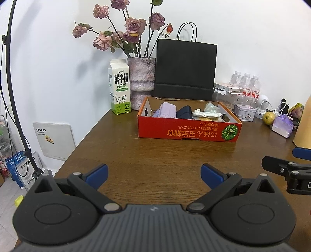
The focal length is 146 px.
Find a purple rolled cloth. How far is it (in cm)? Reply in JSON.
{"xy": [167, 110], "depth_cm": 46.5}
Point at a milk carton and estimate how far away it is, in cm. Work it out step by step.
Position in the image: (119, 87)
Edges: (108, 87), (129, 86)
Span in pixels = √((129 − 108)² + (87 − 86)²) = 21 px
Physical span ≈ 8.6 cm
Distance = focal length × physical span ÷ span in pixels = 146 × 8.6 ÷ 21 = 59.8 cm
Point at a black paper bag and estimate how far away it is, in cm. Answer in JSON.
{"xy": [185, 70], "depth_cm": 55.2}
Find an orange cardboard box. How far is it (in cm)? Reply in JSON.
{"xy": [189, 131], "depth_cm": 41.4}
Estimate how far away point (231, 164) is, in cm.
33.0
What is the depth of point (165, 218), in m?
0.052
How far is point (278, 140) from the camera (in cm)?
43.9
